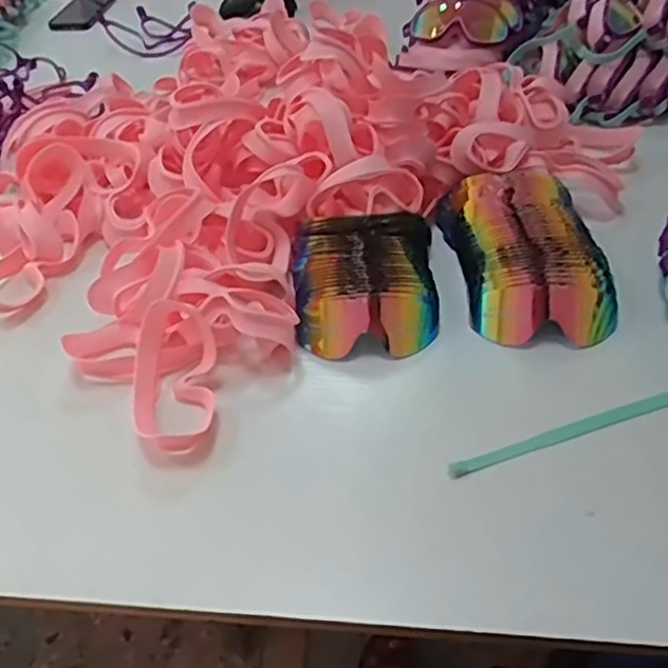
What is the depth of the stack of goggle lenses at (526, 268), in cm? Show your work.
Edge pixels: (441, 199), (614, 330)
Physical size ≈ 21.1 cm
Size in pixels = √((614 − 441)² + (330 − 199)²) = 217 px
Focal length ≈ 680 px
Distance = focal length × physical size ÷ size in pixels = 680 × 21.1 ÷ 217 = 66.1 cm
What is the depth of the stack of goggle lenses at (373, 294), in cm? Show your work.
Edge pixels: (292, 284), (435, 284)
Physical size ≈ 13.4 cm
Size in pixels = 435 − 292 = 143 px
Distance = focal length × physical size ÷ size in pixels = 680 × 13.4 ÷ 143 = 63.7 cm
